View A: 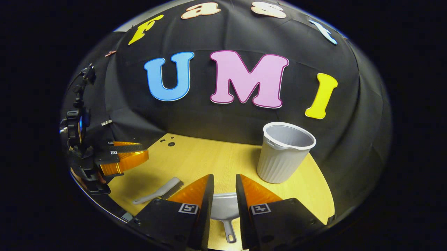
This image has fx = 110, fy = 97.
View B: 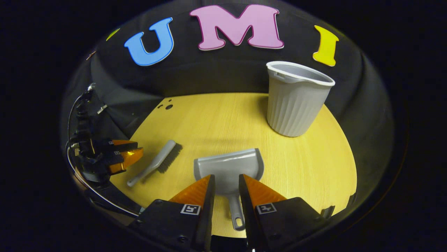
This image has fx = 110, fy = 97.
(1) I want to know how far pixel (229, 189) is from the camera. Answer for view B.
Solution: 25.2 cm
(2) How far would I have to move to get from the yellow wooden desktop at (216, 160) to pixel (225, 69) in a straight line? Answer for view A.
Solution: 49.5 cm
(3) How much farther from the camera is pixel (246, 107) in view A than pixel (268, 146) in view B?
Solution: 17.6 cm
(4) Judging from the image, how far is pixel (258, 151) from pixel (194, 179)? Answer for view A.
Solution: 40.5 cm
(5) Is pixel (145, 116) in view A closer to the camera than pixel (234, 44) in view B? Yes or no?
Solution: no
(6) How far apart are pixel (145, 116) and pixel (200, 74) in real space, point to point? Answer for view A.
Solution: 53.4 cm
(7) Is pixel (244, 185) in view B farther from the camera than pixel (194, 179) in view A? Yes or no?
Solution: no
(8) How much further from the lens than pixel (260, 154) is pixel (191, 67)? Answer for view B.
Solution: 15.9 cm
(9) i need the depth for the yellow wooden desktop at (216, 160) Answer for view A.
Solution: 55.2 cm
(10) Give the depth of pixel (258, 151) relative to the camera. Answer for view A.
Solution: 62.7 cm
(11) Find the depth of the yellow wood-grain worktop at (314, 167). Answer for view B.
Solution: 23.8 cm
